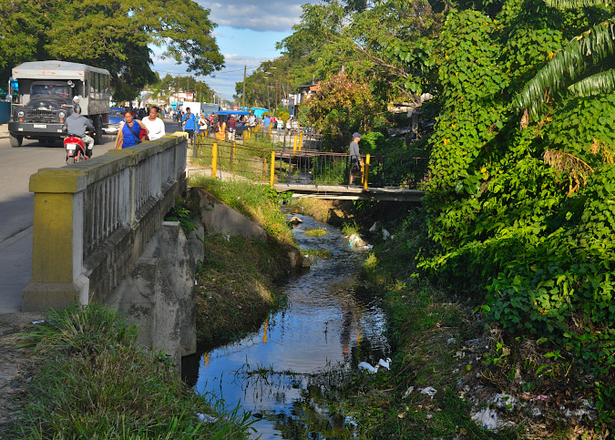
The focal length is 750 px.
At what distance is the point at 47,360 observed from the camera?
5391 millimetres

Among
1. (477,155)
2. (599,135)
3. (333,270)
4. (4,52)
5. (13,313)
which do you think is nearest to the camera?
(13,313)

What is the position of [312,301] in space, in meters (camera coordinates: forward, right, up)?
(16.87, 0.12, -1.80)

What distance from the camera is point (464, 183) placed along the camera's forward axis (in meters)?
14.9

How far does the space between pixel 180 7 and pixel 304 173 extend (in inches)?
763

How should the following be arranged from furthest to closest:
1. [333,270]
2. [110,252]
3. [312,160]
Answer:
[312,160] > [333,270] > [110,252]

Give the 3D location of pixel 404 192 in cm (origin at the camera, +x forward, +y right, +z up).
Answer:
(2068, 269, 76)

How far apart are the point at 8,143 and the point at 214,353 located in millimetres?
21664

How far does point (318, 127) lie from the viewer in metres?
35.6

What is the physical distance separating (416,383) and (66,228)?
629 centimetres

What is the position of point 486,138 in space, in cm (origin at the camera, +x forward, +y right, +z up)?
(1481, 361, 163)

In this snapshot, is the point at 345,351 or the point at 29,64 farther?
the point at 29,64

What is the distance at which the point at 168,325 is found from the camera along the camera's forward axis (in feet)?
37.1

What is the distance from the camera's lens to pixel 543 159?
12766 millimetres

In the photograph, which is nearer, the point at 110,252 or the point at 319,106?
the point at 110,252

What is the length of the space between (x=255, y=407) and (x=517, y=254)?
4694 millimetres

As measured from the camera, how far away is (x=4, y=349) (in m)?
5.58

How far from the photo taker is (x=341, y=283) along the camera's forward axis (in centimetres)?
1845

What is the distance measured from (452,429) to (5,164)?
1588cm

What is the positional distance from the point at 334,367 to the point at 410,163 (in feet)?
36.4

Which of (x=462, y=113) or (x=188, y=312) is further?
(x=462, y=113)

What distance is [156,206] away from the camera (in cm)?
1148

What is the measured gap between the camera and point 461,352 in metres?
11.3
